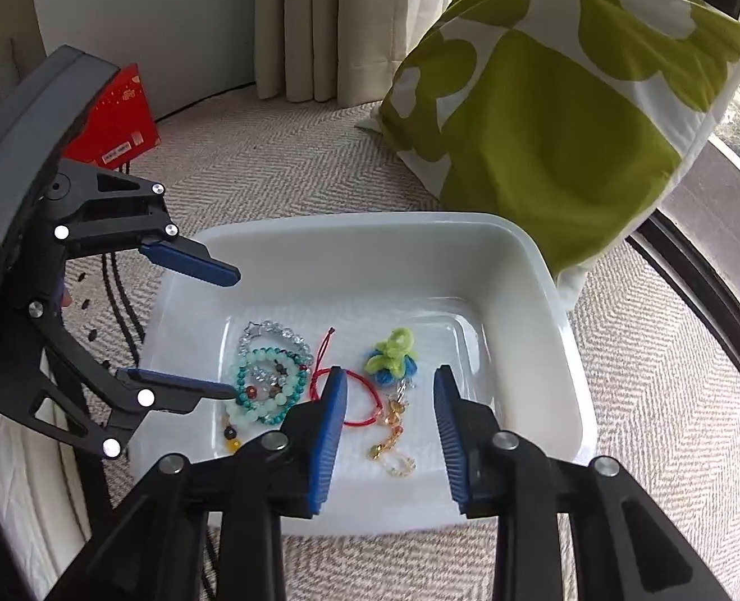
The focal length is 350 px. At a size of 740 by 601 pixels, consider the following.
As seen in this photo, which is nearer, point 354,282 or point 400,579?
point 400,579

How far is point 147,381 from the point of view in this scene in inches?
4.81

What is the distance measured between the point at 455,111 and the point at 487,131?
0.055 m

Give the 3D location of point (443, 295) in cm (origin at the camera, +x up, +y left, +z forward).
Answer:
(0.4, -6.4, 29.4)

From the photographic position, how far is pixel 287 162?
410 mm

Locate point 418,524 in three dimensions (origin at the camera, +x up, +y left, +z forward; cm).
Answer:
(-11.2, -2.3, 14.3)

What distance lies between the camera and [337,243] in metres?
0.260

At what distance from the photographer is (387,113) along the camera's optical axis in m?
0.410

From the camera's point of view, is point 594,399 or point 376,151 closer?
point 594,399

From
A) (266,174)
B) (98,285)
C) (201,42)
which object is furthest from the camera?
(201,42)

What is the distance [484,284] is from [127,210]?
264 millimetres

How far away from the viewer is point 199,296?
0.831ft

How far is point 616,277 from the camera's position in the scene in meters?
0.313

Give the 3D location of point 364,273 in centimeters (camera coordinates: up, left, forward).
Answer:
(2.2, 0.5, 28.0)

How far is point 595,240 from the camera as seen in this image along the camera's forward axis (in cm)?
23.4

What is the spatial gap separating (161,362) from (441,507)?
0.195 m

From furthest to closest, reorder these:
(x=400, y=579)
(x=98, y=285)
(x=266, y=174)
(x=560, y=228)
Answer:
(x=266, y=174), (x=98, y=285), (x=560, y=228), (x=400, y=579)

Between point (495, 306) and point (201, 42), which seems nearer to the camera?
point (495, 306)

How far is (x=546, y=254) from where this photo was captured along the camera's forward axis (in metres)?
0.254

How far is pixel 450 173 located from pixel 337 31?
1.052 ft

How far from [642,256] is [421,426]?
34.9 cm

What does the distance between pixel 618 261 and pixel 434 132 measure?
0.851ft

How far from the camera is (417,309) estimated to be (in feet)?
0.950
